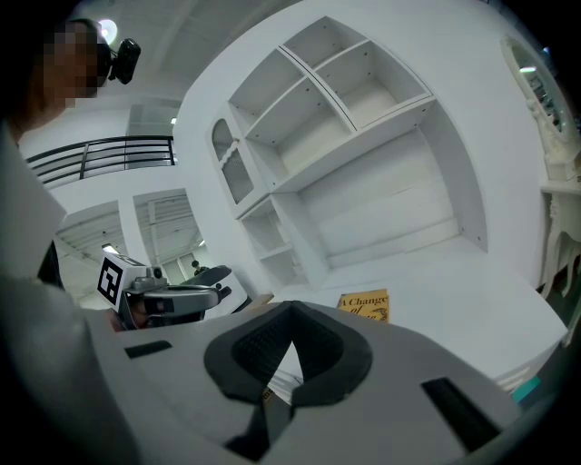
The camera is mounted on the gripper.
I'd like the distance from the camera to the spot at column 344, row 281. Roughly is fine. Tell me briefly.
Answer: That's 59 cm.
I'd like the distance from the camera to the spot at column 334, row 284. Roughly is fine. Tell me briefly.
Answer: That's 61 cm.
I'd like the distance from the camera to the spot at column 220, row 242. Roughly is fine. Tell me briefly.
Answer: That's 146 cm.
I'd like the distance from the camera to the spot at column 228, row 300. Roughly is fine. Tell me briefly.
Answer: That's 105 cm.
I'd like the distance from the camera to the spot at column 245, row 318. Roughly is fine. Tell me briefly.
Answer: That's 8 cm.
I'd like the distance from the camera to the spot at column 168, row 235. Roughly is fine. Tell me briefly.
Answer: That's 334 cm.
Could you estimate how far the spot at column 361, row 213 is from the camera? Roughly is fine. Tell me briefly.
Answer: Approximately 63 cm.
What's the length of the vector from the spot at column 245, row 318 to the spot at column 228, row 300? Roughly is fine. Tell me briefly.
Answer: Around 123 cm, point to point.
